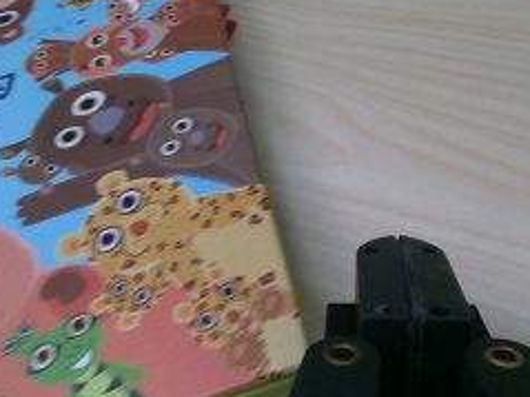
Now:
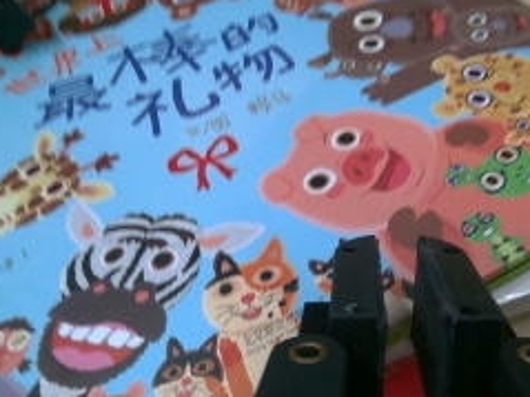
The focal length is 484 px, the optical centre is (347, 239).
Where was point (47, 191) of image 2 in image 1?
out of view
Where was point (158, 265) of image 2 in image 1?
out of view
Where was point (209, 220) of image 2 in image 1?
out of view
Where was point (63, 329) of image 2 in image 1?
out of view
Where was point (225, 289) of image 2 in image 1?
out of view
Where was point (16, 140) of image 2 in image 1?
out of view
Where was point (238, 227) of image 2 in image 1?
out of view
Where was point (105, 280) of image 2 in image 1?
out of view
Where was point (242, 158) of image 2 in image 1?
out of view
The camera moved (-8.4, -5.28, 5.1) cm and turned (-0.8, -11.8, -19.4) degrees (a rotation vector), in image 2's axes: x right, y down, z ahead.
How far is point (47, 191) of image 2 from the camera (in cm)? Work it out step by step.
Match in image 1: out of view, so can't triangulate
Estimated depth ~ 15.3 cm
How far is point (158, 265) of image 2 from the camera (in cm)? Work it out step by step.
Match in image 1: out of view, so can't triangulate
Estimated depth ~ 12.2 cm
